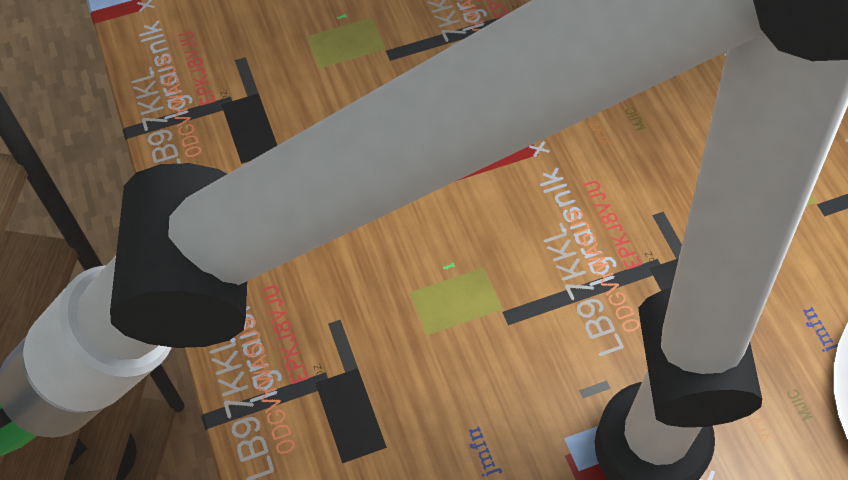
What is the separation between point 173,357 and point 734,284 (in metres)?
1.311

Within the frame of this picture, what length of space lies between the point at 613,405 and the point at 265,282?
10.78 inches

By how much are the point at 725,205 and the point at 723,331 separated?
11.0 cm

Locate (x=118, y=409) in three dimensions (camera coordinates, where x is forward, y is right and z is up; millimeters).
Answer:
(1425, -409, -227)

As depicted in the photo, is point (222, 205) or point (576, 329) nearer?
point (222, 205)

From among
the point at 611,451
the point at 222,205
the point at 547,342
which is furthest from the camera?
the point at 547,342

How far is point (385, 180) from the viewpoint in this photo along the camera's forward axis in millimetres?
388

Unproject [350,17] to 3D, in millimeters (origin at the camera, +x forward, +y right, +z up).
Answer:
(930, -64, 194)

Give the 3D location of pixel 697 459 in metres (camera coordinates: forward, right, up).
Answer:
(0.695, 0.178, -0.143)

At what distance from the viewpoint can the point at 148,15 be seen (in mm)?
935

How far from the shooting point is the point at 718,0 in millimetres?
312

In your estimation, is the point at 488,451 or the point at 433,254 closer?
the point at 488,451

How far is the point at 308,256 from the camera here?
81.4cm

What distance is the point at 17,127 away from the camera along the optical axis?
98.4 cm

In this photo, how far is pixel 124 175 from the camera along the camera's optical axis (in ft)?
5.991

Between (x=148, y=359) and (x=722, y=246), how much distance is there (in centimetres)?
27.7

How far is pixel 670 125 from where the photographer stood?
868 mm

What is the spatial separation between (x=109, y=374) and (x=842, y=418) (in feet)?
1.614

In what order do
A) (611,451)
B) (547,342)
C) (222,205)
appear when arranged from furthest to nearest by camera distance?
(547,342)
(611,451)
(222,205)

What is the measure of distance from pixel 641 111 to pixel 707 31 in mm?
565

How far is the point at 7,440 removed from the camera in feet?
1.994

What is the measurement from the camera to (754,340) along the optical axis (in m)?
0.773

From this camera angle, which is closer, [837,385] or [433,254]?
[837,385]
